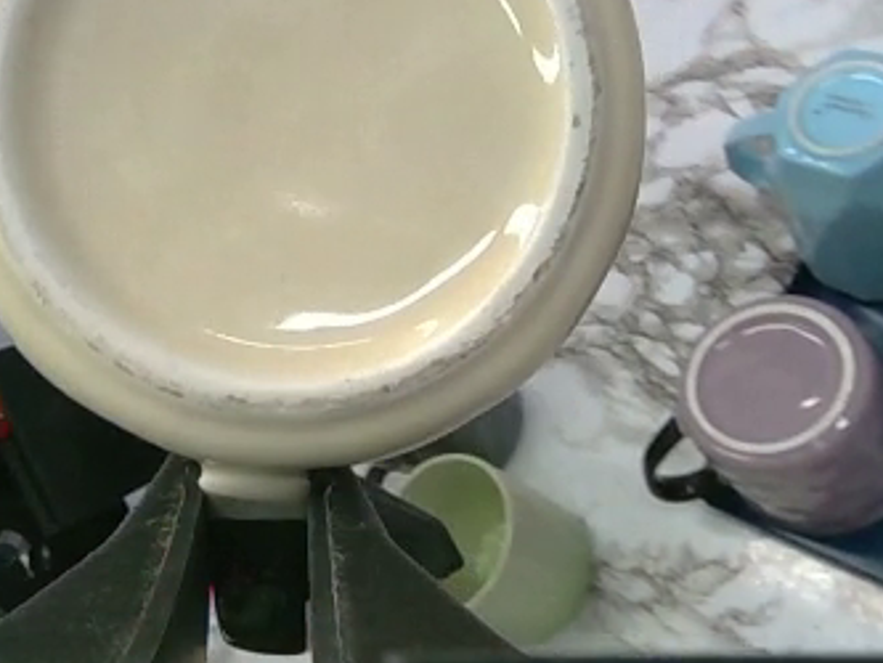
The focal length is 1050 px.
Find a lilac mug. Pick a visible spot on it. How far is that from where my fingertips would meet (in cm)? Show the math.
Where the fingertips would meet: at (264, 480), depth: about 14.9 cm
Lilac mug: at (804, 428), depth: about 42.7 cm
Forward = object depth - fingertip depth = 42.7 - 14.9 = 27.8 cm
Right of the fingertips: about 21.1 cm
Down from the fingertips: about 1.6 cm
Distance = sqrt(forward^2 + right^2 + down^2) = sqrt(27.8^2 + 21.1^2 + 1.6^2) = 34.9 cm
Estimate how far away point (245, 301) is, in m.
0.114
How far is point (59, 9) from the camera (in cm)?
11.1
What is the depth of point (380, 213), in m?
0.114
